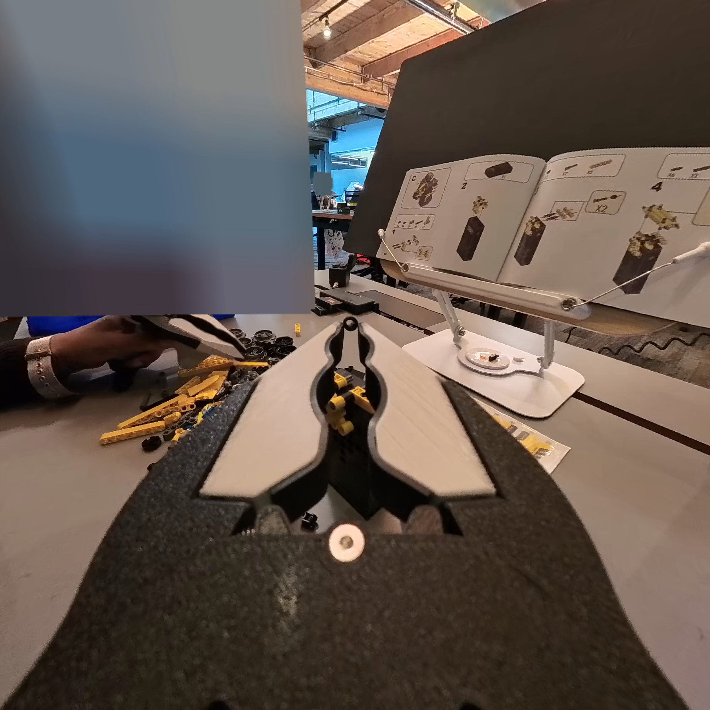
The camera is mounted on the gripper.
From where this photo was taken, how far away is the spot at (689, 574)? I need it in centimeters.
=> about 20.3 cm
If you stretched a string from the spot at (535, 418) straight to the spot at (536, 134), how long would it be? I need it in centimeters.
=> about 30.2 cm
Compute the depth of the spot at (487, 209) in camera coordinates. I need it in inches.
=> about 12.7 in
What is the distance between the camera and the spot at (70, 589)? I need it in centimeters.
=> about 18.6 cm
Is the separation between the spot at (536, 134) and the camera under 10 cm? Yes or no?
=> no
